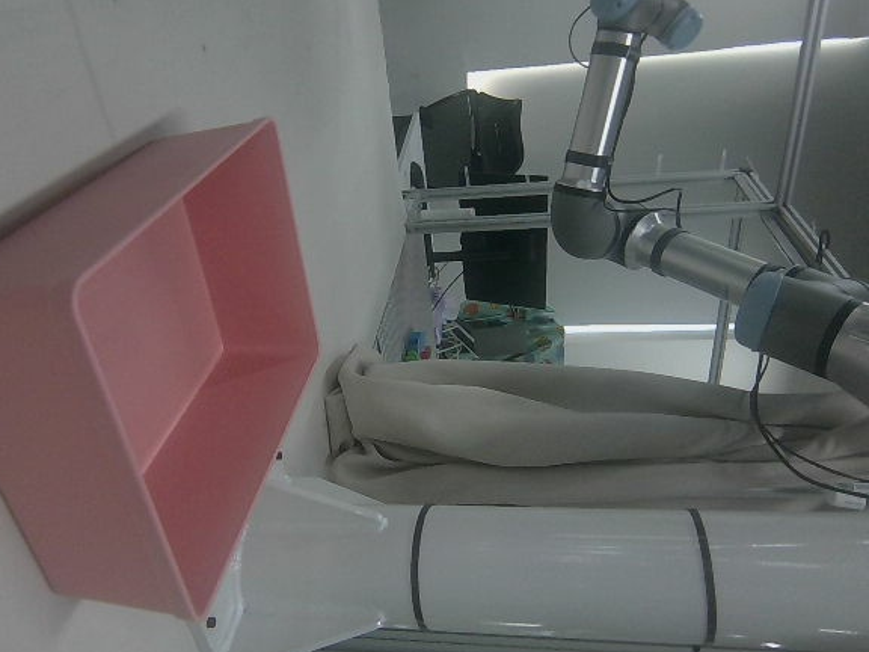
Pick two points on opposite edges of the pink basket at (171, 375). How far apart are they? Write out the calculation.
Actual size: about 25.5 cm
Edge pixels: (75, 191), (247, 519)
Size in pixels = sqrt((247 - 75)^2 + (519 - 191)^2) = 370 px
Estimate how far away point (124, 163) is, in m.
0.522
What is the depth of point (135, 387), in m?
0.548
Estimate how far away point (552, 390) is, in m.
1.094
